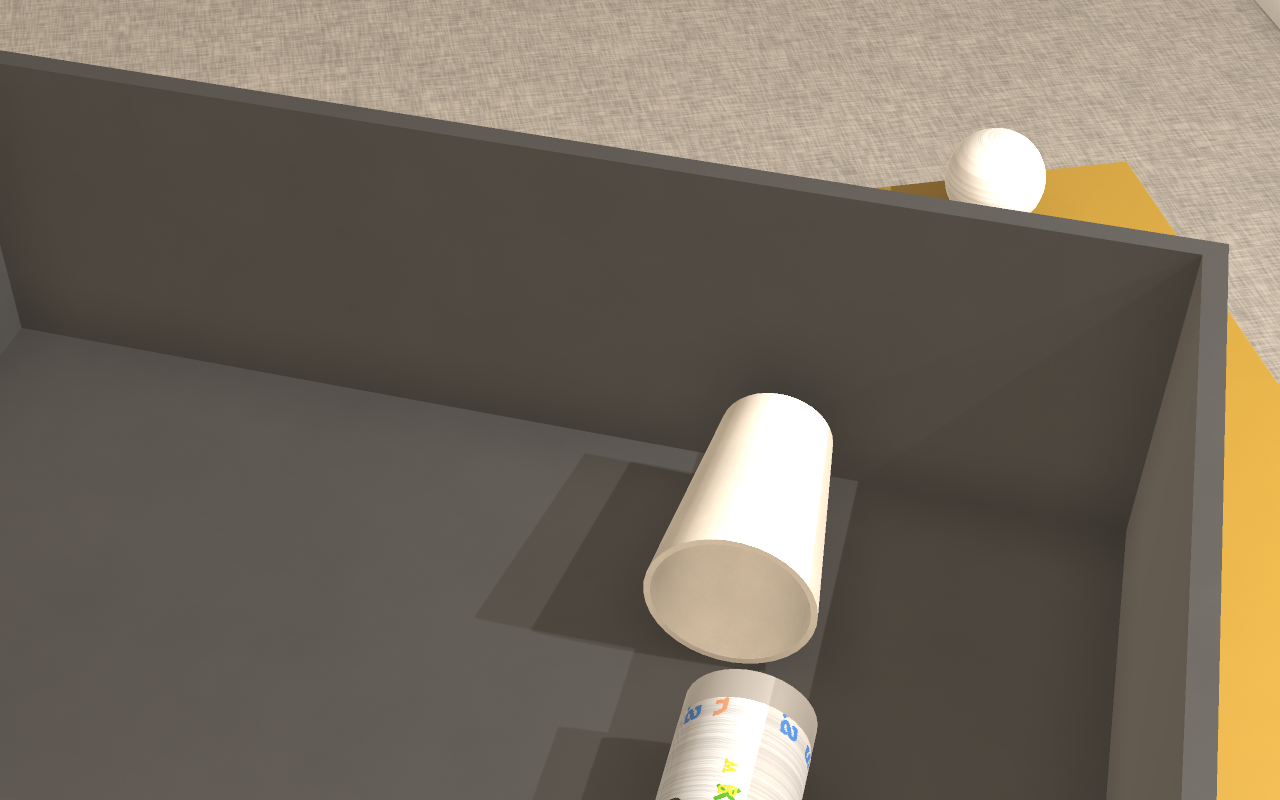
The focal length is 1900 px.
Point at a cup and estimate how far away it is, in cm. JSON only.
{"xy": [756, 511], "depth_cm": 81.2}
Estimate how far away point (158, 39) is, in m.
2.646
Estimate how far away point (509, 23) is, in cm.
269.7
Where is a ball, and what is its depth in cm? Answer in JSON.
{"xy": [996, 171], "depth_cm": 105.5}
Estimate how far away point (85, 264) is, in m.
0.963
